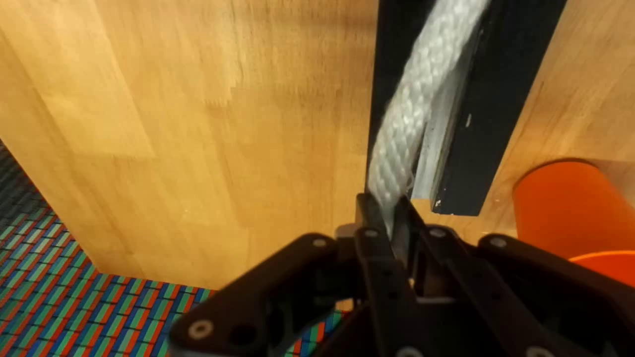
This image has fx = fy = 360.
The estimated depth of the spot at [409, 212] from the camera is 14.8cm.
The distance between the lens and the spot at [56, 110] is 28.9cm.
The distance separating the spot at [2, 120] and the spot at [409, 212] is roughly 34.7cm.
Out of the spot at [2, 120] and the spot at [478, 33], closest to the camera is the spot at [478, 33].
